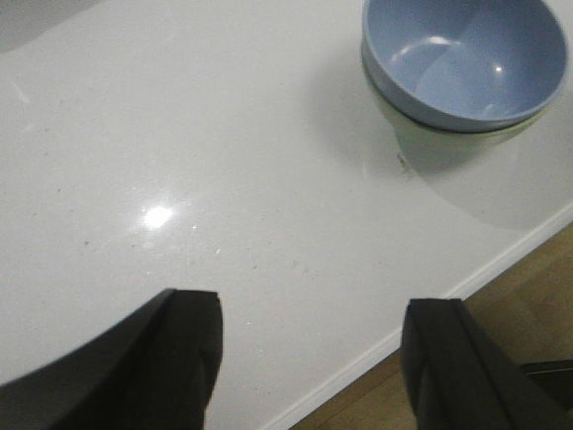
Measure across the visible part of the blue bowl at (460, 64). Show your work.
Actual size ≈ 12.6 cm
Edges: (365, 66), (566, 66)
Size in pixels = 566 - 365 = 201 px
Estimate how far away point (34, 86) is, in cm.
41.2
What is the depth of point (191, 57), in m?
0.410
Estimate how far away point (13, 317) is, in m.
0.333
